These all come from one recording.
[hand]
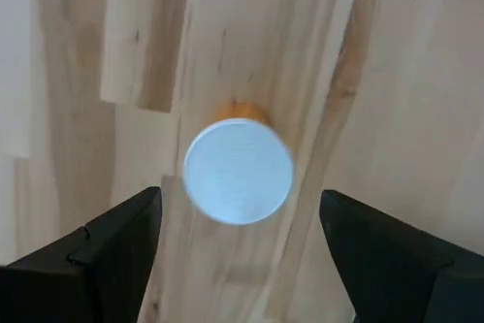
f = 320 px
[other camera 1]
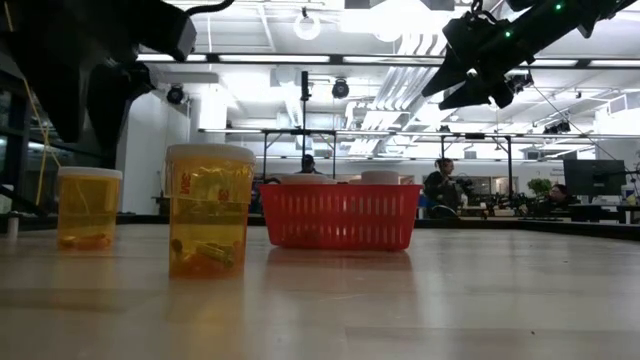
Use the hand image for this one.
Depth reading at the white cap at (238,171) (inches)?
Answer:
Approximately 5.1 inches.
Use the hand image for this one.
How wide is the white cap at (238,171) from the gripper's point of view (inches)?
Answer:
I'd put it at 1.8 inches.
